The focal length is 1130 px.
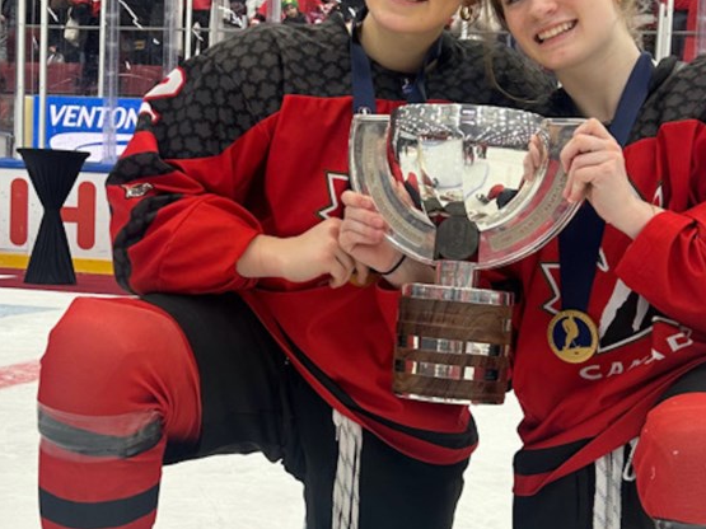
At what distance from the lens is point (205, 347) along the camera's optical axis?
1322 millimetres

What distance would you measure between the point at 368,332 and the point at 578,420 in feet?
0.92

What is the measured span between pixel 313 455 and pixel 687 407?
52 centimetres

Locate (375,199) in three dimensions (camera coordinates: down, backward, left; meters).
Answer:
(-0.07, -1.24, -0.03)

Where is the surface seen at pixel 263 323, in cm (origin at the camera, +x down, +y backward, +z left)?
(7, -143, 11)

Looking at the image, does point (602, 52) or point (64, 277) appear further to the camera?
point (64, 277)

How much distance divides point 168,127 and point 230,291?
0.22 meters

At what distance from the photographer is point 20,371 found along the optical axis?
131 inches

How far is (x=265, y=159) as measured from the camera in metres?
1.45

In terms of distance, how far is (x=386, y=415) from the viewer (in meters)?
1.37

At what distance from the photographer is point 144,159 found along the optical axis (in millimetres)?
1373

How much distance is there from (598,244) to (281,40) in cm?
49

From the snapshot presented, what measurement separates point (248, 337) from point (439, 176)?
328mm

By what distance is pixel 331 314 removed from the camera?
140cm

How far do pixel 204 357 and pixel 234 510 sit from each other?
2.65ft

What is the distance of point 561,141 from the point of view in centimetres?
118

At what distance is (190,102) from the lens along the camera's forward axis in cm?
141

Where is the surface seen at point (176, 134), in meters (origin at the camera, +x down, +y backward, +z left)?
(-0.16, -1.40, 0.22)

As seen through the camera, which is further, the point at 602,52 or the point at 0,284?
the point at 0,284

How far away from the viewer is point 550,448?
4.35 feet
